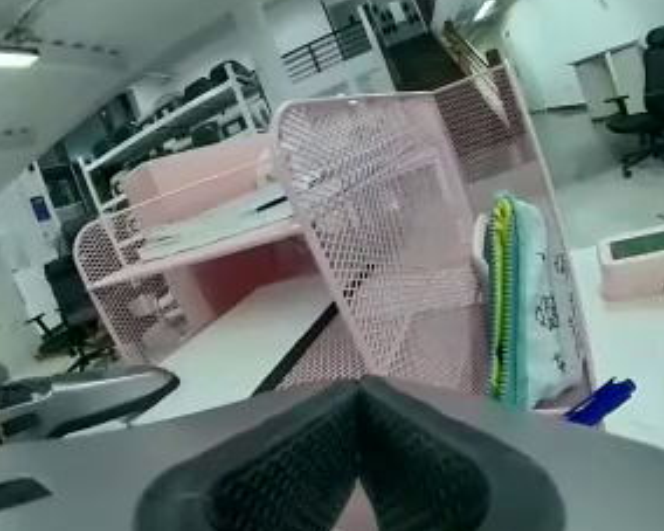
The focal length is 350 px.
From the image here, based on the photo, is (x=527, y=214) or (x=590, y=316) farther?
(x=590, y=316)

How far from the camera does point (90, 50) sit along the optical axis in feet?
8.891

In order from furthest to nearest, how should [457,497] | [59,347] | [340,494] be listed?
1. [59,347]
2. [340,494]
3. [457,497]

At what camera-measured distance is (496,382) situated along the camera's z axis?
210 mm

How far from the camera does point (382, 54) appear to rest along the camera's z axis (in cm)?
413.5

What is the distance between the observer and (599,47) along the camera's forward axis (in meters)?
2.796

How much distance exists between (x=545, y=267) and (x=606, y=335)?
0.519ft

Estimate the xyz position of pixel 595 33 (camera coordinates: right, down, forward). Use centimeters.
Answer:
(292.0, -248.2, 275.6)

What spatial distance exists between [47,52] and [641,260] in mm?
3873

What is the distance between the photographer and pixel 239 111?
2.678 meters

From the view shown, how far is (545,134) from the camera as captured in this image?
141.75 inches

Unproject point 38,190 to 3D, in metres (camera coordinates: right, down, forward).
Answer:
(-4.954, -1.055, 4.997)

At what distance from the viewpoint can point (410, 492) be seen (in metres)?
0.088

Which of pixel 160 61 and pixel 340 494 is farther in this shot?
pixel 160 61

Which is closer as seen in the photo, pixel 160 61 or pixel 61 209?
pixel 160 61

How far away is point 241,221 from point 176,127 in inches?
132.99

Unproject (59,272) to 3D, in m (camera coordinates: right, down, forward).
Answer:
(-2.841, 0.165, 3.286)

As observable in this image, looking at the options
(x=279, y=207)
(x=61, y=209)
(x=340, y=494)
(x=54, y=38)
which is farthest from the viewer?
(x=61, y=209)

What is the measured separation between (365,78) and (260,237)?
486.7 cm

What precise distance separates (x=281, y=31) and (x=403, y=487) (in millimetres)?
5042

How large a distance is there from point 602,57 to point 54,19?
5.171 meters

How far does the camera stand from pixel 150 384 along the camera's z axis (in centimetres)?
20.5

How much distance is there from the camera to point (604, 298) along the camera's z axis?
34.5 cm
